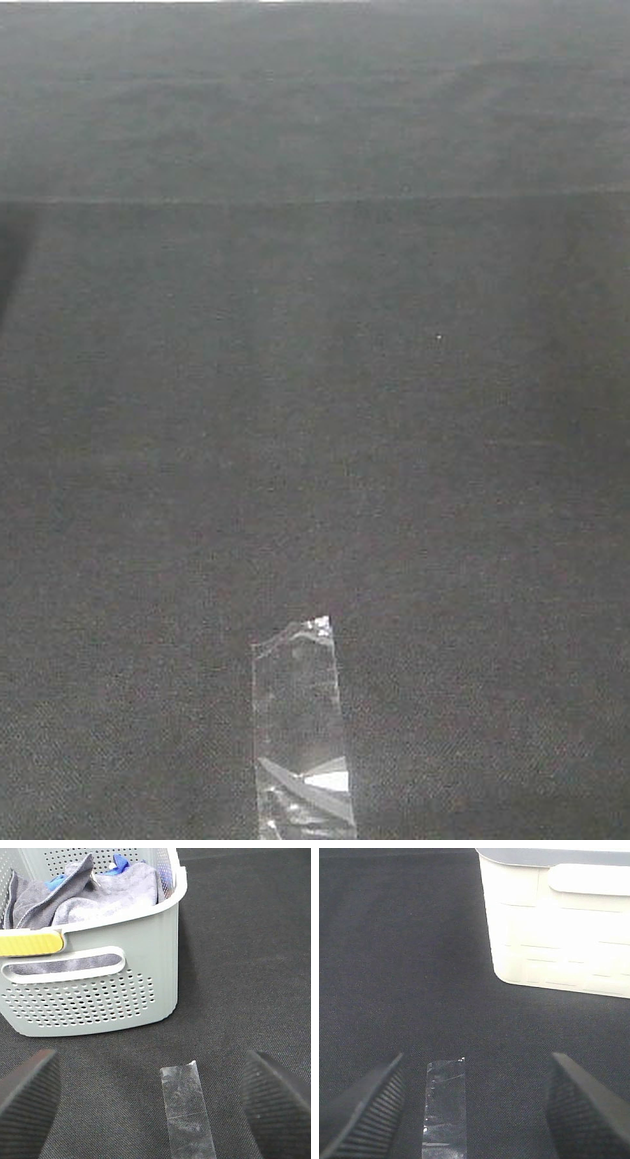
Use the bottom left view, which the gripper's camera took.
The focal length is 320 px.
Could you tell me how far to the left or right the slate-grey towel near (x=109, y=902) is from the fingers? In metres, please. Reply in plain English.
Laterally, the slate-grey towel near (x=109, y=902) lies away from the gripper tips by 0.058m left.
Could you tell me how far to the left or right the yellow strip near (x=5, y=944) is from the fingers? In metres, please. Reply in plain English.
Laterally, the yellow strip near (x=5, y=944) lies away from the gripper tips by 0.128m left.
So how far away from us is the slate-grey towel near (x=109, y=902) in this picture? In metres, please. Reply in plain English.
Looking through the camera, the slate-grey towel near (x=109, y=902) is about 0.474m away.
How far forward must the end effector still travel before its fingertips draw level with the yellow strip near (x=5, y=944)? In metres, please. Reply in plain English.
The gripper's remaining advance to be level with the yellow strip near (x=5, y=944) is 0.182m.
